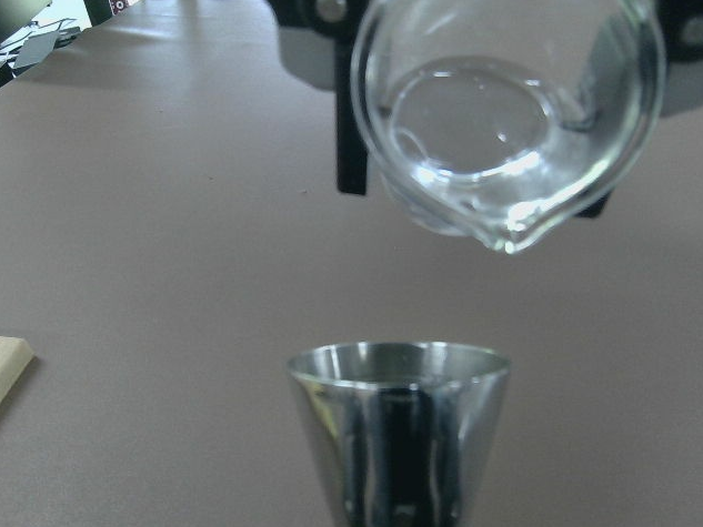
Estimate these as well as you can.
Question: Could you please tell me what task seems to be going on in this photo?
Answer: The gripper seems to be holding a clear container to pour from it into the cup below.

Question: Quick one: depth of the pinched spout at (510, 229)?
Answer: 102 mm

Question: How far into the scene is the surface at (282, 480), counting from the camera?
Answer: 274 mm

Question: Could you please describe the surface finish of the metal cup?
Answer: It has a smooth, shiny finish with dark and light vertical reflections.

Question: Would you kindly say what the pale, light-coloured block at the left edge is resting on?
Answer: The brownish-grey tabletop

